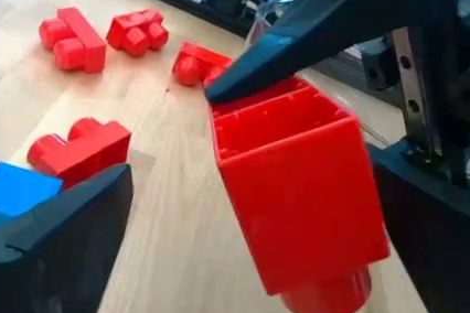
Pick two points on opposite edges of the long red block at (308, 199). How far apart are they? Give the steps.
Real span ≈ 3.2 cm
Edge pixels: (239, 224), (373, 177)
Span in pixels = √((373 - 239)² + (224 - 177)²) = 142 px
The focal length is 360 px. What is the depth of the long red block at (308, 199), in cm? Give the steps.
Distance = focal length × real span / span in pixels = 360 × 3.2 / 142 = 8.1 cm
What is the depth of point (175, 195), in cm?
28.2
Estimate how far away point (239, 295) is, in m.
0.243
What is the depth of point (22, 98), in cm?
28.9
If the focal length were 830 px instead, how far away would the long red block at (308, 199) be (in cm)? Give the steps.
Distance = focal length × real span / span in pixels = 830 × 3.2 / 142 = 18.7 cm
